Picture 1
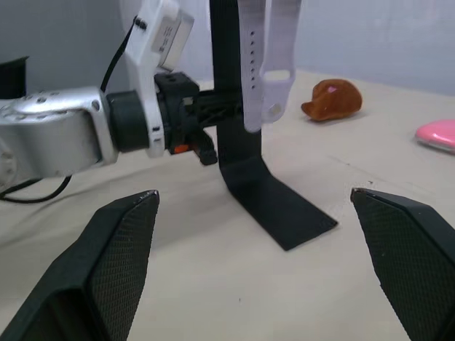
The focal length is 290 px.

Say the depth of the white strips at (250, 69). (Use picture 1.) Approximately 21.5 centimetres.
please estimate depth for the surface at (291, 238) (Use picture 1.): Approximately 22.3 centimetres.
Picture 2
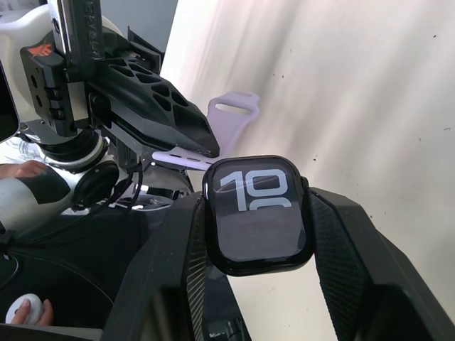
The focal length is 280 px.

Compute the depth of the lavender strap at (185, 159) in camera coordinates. Approximately 11.3 centimetres.
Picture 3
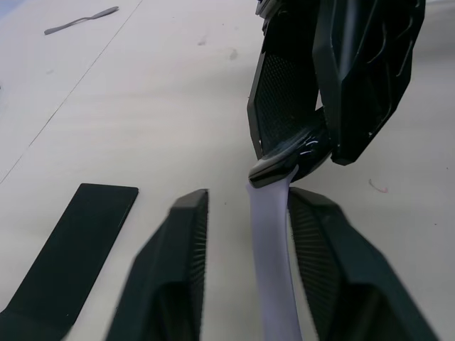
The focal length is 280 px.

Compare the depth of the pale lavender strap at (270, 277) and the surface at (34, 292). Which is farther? The surface at (34, 292).
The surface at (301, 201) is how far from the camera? Approximately 8.6 centimetres.
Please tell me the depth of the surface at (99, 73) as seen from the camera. Approximately 36.0 centimetres.
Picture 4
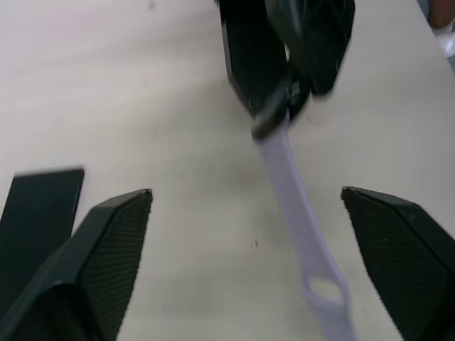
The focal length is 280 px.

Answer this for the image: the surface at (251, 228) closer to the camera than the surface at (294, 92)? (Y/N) N.
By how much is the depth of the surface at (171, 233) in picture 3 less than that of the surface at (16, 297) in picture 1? 11.9 centimetres.
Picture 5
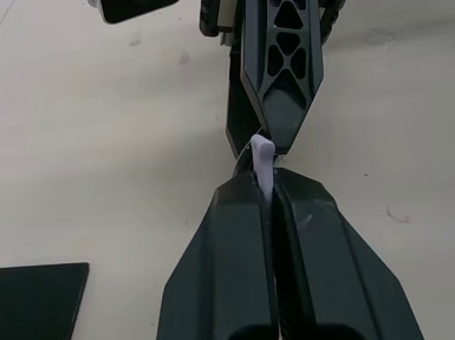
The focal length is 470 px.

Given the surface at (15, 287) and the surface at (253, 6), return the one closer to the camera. The surface at (253, 6).
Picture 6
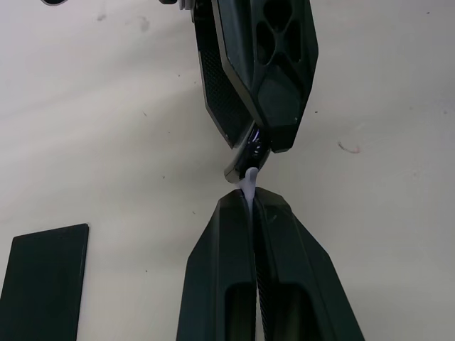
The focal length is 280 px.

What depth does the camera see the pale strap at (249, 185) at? Approximately 9.2 centimetres.
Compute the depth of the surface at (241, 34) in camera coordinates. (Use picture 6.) Approximately 7.6 centimetres.
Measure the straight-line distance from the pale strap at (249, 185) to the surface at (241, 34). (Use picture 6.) Approximately 4.5 centimetres.
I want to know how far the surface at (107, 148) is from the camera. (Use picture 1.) Approximately 20.9 centimetres.
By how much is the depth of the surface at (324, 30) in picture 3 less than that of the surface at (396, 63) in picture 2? 6.0 centimetres.
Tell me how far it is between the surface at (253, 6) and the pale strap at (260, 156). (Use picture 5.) Approximately 9.3 centimetres.
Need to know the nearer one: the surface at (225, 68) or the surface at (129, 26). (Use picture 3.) The surface at (225, 68).
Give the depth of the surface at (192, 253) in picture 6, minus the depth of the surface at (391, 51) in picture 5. -22.8 centimetres.
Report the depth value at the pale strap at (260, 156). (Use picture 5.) Approximately 9.4 centimetres.
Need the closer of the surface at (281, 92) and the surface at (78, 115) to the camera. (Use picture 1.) The surface at (78, 115).
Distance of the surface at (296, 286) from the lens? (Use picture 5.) Approximately 6.7 centimetres.
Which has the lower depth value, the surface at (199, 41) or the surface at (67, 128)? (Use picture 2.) The surface at (67, 128).
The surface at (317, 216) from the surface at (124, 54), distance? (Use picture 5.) Approximately 32.5 centimetres.
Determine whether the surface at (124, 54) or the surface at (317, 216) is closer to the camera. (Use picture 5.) The surface at (317, 216).
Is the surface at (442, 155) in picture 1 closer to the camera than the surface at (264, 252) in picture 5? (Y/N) N.
